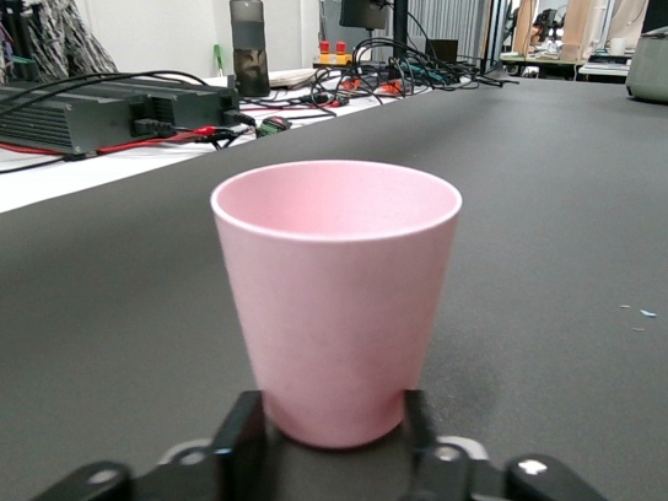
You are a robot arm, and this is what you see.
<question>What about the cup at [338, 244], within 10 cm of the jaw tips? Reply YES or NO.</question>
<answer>YES.</answer>
